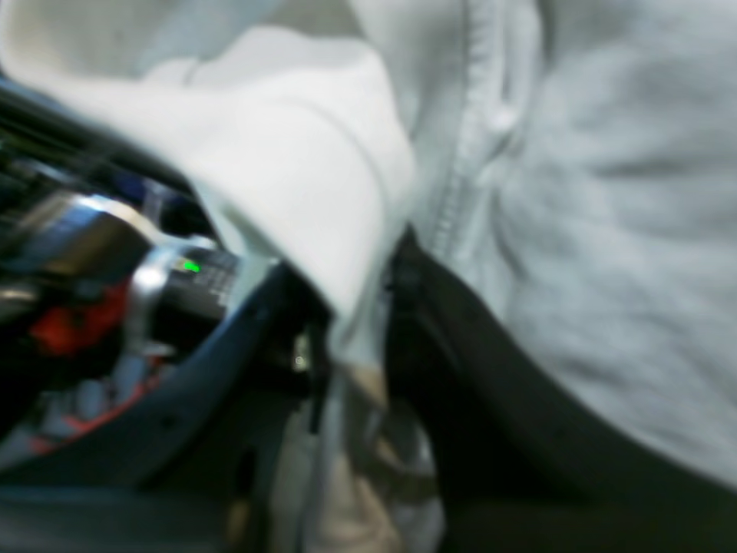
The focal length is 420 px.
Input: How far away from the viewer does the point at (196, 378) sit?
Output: The camera is 0.066 m from the point at (196, 378).
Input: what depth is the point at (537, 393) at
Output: The camera is 0.062 m from the point at (537, 393).
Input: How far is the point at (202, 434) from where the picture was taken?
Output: It's 0.056 m away.
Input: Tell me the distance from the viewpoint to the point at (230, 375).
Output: The camera is 0.067 m from the point at (230, 375).
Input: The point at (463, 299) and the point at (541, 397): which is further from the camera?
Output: That would be the point at (463, 299).
